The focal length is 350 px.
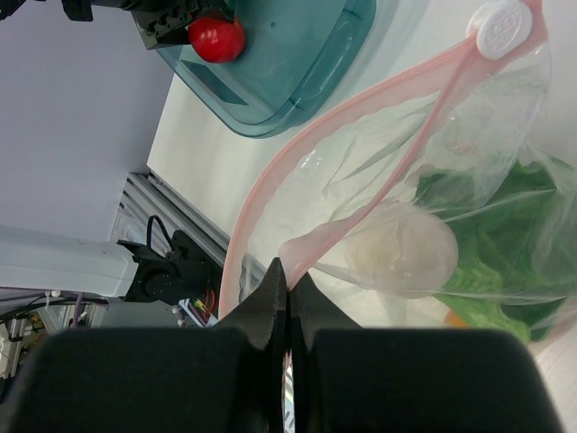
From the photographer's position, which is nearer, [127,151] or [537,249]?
[537,249]

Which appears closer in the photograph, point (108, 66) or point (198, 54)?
point (198, 54)

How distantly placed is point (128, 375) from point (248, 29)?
58.5 centimetres

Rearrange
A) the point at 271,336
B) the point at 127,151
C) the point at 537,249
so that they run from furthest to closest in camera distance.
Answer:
1. the point at 127,151
2. the point at 537,249
3. the point at 271,336

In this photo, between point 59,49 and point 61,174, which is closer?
point 59,49

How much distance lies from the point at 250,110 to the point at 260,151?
0.198 ft

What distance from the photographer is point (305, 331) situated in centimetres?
7.5

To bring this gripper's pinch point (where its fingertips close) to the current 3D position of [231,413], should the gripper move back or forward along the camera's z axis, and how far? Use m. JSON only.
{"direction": "back", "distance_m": 0.115}

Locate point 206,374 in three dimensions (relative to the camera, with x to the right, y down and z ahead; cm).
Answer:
(-0.7, 1.4, 3.1)

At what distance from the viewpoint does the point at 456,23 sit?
1.162ft

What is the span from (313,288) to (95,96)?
66.6 centimetres

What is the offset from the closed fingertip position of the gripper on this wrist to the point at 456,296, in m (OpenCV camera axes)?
(0.158, 0.053, 0.184)

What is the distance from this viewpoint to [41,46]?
1.741 feet

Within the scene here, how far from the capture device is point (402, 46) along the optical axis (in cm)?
38.8

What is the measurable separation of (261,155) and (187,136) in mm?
185

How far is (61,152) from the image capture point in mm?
628

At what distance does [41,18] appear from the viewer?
515 mm

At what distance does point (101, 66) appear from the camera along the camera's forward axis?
0.600 meters

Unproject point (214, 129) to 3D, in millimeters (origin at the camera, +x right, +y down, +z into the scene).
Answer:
(-128, -149, 578)

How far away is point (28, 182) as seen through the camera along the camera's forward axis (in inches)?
24.15

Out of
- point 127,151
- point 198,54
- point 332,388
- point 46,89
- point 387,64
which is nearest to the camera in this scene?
point 332,388

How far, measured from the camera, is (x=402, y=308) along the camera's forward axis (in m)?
0.384

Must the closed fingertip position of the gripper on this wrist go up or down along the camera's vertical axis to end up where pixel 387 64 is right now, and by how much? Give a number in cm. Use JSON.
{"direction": "up", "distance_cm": 19.7}

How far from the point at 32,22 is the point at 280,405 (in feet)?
2.185

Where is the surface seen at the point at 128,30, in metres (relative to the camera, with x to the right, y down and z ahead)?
(-0.281, -0.326, 0.599)

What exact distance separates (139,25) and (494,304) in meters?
0.500

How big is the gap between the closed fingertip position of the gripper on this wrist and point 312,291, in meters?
0.046
